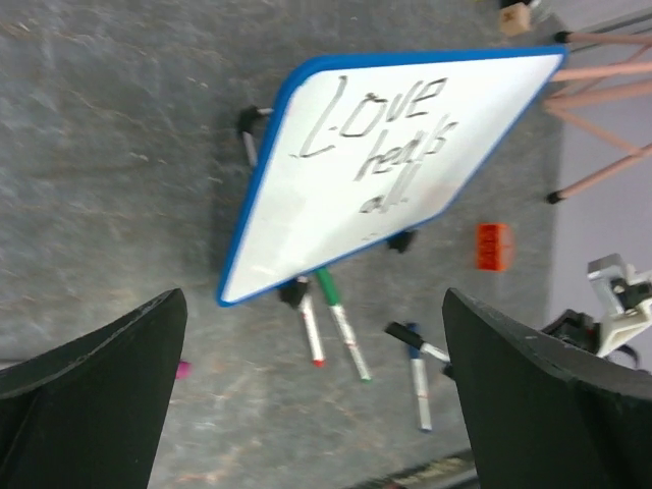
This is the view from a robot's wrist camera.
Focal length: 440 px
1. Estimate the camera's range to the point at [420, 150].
13.2 inches
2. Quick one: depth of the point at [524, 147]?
27.2 inches
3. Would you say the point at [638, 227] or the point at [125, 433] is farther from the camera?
the point at [638, 227]
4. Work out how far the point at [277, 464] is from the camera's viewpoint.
15.8 inches
